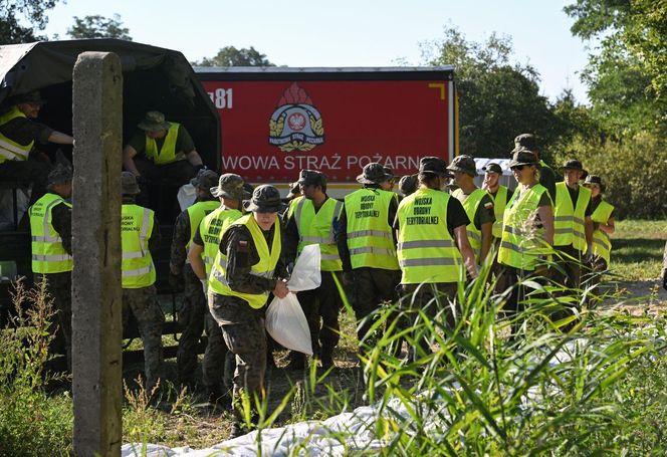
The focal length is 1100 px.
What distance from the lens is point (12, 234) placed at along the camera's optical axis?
28.7 feet

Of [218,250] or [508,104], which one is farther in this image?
[508,104]

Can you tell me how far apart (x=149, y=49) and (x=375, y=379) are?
6.46 m

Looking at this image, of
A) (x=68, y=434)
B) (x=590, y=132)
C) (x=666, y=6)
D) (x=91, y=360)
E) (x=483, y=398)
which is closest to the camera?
(x=483, y=398)

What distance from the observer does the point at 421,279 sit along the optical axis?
838 centimetres

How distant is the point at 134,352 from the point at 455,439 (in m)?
5.88

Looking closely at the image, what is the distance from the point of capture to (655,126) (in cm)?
3609

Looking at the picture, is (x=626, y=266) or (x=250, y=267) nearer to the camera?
(x=250, y=267)

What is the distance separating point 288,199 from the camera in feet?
41.0

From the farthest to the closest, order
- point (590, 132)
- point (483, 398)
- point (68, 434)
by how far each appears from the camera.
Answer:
point (590, 132) > point (68, 434) > point (483, 398)

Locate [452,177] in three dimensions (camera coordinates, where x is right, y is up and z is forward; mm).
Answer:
(1013, 436, 9352)

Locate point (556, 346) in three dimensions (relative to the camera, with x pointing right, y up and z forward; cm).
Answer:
(84, -44, 412)

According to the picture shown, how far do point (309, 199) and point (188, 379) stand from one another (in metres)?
2.08

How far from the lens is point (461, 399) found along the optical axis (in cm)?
401

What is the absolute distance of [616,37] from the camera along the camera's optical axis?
2980 centimetres

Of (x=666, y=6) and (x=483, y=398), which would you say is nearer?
(x=483, y=398)

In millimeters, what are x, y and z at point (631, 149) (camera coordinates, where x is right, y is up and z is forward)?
(10982, 2926, 40500)

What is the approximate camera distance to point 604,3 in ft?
134

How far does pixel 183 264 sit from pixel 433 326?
5179 millimetres

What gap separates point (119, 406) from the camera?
4695 millimetres

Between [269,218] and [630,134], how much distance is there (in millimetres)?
33922

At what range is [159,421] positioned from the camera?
23.7ft

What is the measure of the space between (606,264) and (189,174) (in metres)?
4.92
